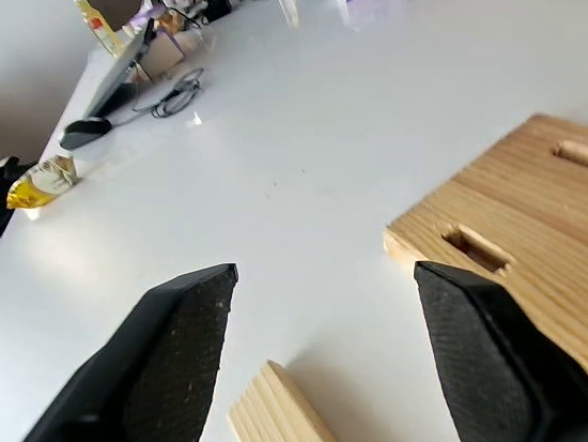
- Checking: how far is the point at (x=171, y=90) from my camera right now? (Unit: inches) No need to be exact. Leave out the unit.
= 28
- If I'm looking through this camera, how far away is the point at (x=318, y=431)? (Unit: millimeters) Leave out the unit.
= 143
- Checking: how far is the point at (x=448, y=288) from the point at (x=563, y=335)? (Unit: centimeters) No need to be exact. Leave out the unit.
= 10
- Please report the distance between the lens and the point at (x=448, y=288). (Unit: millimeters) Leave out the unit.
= 75
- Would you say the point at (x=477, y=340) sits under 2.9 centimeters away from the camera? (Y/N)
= N
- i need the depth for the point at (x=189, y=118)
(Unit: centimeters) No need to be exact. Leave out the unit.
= 58
